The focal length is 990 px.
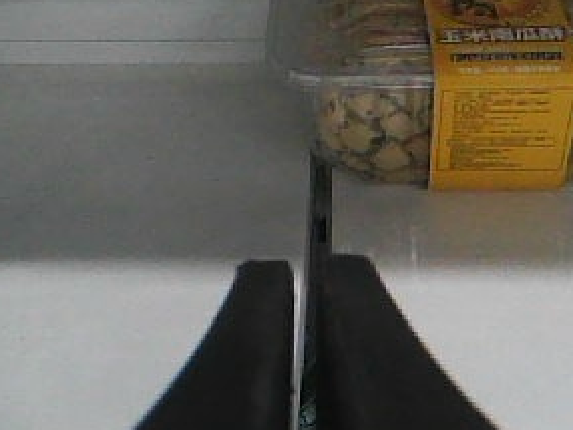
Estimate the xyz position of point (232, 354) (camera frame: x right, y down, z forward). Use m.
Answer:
(-0.005, 0.013, 0.094)

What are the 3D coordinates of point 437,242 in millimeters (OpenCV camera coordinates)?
(79, 14, 522)

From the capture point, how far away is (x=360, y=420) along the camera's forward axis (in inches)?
3.30

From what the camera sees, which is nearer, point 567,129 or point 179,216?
point 567,129

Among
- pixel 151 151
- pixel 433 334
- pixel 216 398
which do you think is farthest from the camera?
pixel 151 151

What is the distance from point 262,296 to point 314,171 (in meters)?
0.48

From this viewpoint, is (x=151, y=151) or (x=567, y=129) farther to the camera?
(x=151, y=151)

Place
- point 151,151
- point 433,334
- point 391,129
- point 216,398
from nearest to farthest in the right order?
point 216,398, point 433,334, point 391,129, point 151,151

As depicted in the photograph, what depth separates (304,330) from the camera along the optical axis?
111 mm

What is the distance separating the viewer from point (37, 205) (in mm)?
569

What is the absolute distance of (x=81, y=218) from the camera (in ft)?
1.83

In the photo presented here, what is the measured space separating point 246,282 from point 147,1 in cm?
57.0

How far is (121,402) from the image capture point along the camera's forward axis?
455 millimetres

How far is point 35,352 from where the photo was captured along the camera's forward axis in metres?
0.48

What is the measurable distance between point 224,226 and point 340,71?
11.1 cm

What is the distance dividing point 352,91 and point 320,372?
41.3cm

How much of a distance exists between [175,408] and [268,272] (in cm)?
3.2

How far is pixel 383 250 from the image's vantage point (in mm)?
520

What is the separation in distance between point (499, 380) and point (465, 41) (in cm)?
16.9

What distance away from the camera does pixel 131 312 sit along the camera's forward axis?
1.635 feet

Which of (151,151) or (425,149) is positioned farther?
(151,151)

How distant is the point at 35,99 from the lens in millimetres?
657

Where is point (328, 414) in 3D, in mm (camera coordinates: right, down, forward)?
(4, 20, 101)
